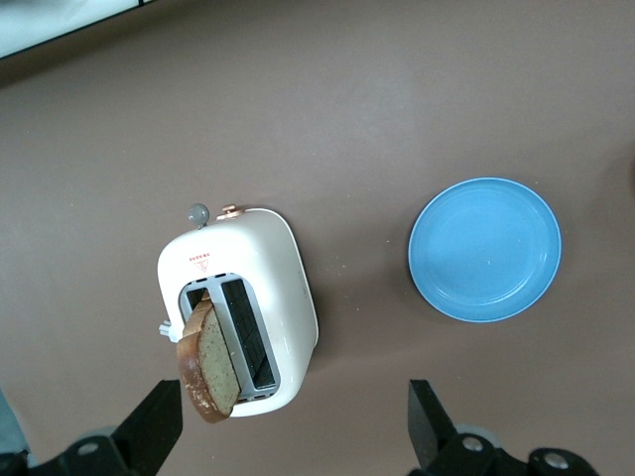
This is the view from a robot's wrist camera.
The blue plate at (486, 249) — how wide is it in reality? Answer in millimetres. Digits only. 201
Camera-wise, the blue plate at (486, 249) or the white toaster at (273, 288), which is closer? white toaster
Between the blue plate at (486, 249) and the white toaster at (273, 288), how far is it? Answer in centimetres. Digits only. 30.5
